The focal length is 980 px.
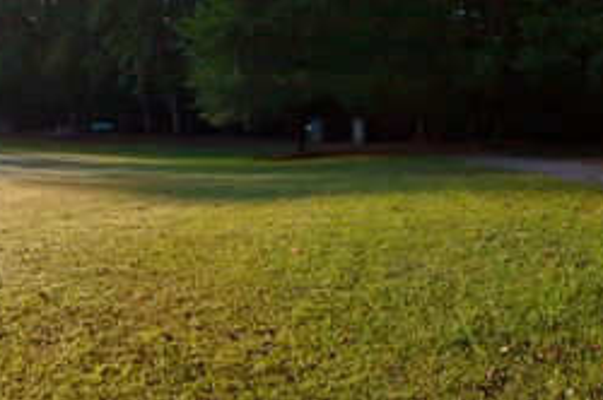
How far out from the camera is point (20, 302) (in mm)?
7368

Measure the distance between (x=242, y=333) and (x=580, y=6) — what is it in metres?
21.1

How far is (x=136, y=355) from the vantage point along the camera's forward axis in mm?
6325

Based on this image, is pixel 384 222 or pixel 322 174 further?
pixel 322 174

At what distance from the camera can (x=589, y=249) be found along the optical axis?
940 cm

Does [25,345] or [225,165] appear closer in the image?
[25,345]

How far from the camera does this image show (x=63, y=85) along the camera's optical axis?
44685 mm

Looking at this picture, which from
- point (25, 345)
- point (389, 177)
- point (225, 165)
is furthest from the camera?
point (225, 165)

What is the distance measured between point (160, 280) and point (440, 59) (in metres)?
20.8

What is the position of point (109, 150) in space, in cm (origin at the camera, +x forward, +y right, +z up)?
(3324, -660, 169)

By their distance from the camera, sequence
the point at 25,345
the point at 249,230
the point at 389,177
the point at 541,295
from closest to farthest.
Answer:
the point at 25,345, the point at 541,295, the point at 249,230, the point at 389,177

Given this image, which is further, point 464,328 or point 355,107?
point 355,107

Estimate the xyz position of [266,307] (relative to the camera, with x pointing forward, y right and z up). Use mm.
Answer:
(7436, -270, -792)

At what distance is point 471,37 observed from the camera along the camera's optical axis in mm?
28338

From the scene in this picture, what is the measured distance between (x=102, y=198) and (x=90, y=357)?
805 cm

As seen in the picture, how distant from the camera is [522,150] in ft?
84.1

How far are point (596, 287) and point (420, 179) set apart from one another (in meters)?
8.35

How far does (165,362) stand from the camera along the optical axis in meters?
6.22

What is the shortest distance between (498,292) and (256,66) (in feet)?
59.1

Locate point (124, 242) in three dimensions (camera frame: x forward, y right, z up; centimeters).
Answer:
(990, -180, -43)

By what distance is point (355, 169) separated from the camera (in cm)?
1950

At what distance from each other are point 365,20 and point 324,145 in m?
6.36

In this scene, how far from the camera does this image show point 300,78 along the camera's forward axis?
981 inches
